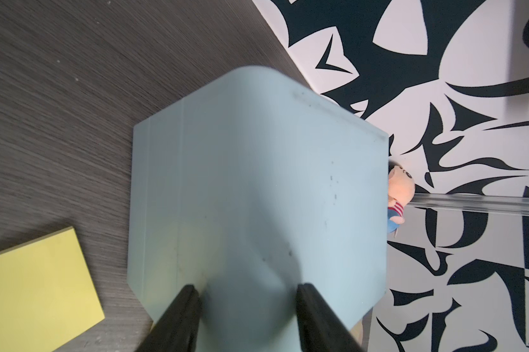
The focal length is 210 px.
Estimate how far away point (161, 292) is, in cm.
12.0
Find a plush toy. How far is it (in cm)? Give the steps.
Position in the image: (401, 194)
Endpoints: (400, 224), (402, 168)
Span in the image = √((402 − 400)² + (224 − 168)²) = 56 px
Real span ≈ 14.1 cm
Distance from the camera = focal length × real span / span in the image = 210 × 14.1 / 56 = 52.9 cm
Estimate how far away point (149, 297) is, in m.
0.14
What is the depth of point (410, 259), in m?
0.68
